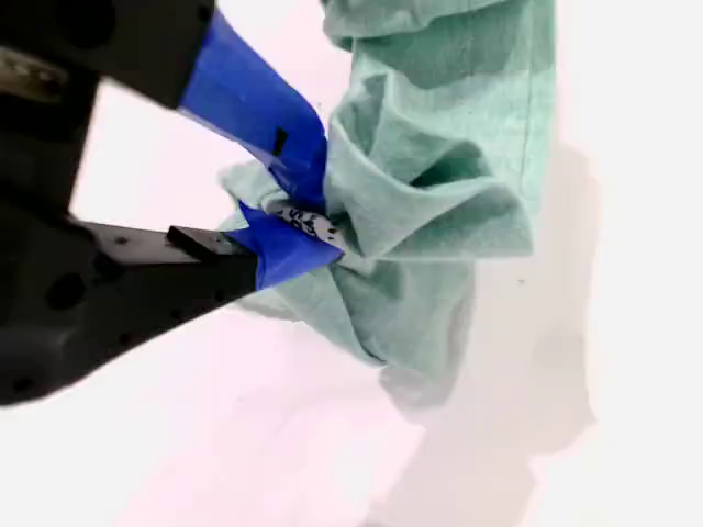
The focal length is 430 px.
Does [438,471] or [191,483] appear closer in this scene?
[438,471]

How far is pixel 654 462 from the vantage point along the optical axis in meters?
0.12

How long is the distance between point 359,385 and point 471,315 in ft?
0.19

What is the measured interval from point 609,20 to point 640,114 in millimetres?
43

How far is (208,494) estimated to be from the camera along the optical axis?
219 millimetres

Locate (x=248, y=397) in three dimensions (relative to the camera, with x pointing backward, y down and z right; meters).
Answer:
(-0.221, 0.066, -0.054)

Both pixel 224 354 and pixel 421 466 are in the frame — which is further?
pixel 224 354

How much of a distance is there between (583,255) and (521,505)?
8.6cm

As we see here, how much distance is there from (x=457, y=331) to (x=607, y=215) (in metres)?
0.07

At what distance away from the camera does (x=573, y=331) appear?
5.60 inches

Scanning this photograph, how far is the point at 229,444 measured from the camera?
0.22 m

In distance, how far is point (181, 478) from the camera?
9.20 inches

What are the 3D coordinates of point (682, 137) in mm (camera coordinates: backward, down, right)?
(-137, -42, 105)

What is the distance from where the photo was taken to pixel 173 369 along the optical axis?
0.855 ft

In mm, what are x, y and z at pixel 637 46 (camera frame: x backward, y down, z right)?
(-153, -79, 101)

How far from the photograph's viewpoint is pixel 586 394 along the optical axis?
0.14m

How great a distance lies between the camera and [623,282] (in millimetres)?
137

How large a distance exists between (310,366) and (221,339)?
0.222 ft

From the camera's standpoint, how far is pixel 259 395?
0.712ft
